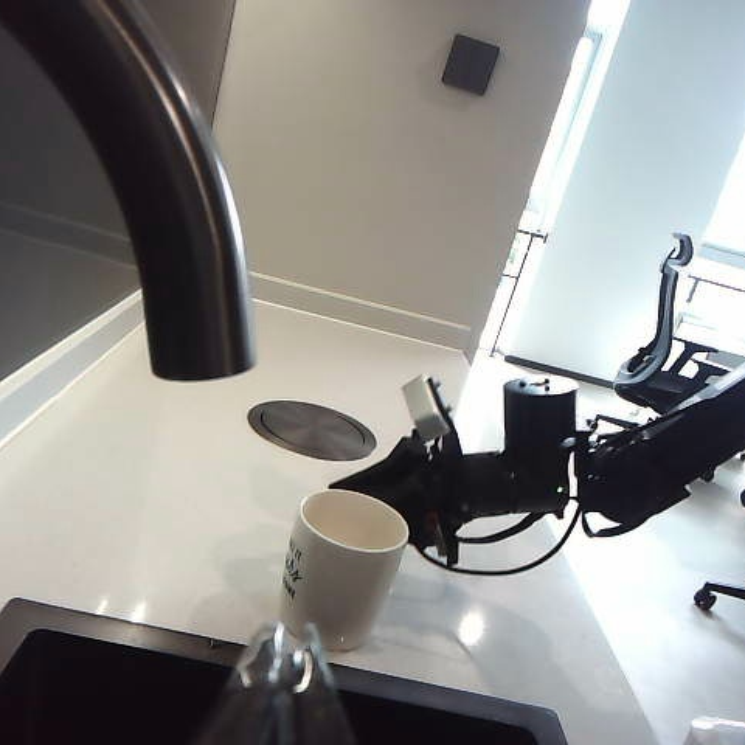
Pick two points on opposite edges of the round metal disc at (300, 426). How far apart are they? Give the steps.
True span ≈ 16.7 cm
Edges: (248, 412), (375, 448)
Span in pixels = √((375 - 248)² + (448 - 412)²) = 132 px
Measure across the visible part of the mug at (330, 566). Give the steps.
True span ≈ 8.2 cm
Edges: (285, 549), (388, 589)
Span in pixels = √((388 - 285)² + (589 - 549)²) = 110 px
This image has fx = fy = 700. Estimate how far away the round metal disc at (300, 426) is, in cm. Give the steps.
Distance = focal length × true span / span in pixels = 700 × 16.7 / 132 = 88.6 cm
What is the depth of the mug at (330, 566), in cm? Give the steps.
Distance = focal length × true span / span in pixels = 700 × 8.2 / 110 = 52.2 cm
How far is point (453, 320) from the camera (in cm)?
143.8
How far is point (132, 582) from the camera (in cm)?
54.3
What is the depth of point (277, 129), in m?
1.32
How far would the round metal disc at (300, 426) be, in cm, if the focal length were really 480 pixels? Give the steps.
Distance = focal length × true span / span in pixels = 480 × 16.7 / 132 = 60.7 cm
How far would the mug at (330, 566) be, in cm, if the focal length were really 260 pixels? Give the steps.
Distance = focal length × true span / span in pixels = 260 × 8.2 / 110 = 19.4 cm
